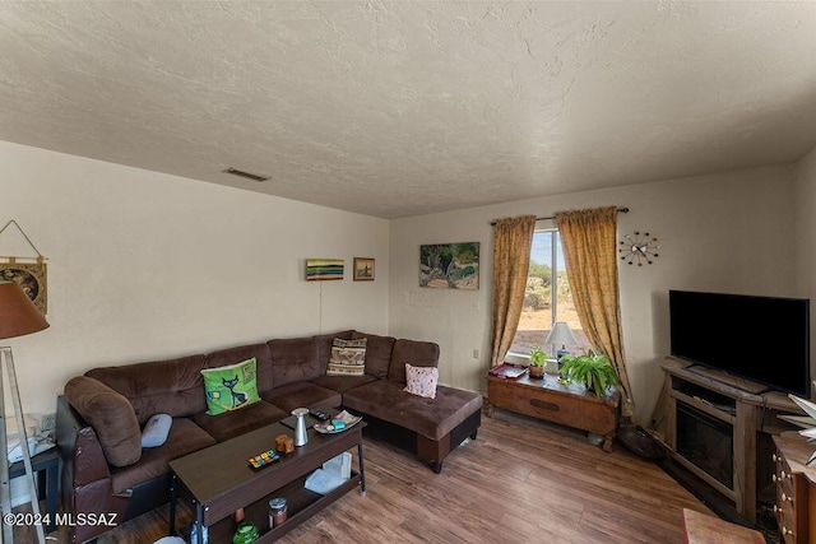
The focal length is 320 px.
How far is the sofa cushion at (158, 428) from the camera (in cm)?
218.0
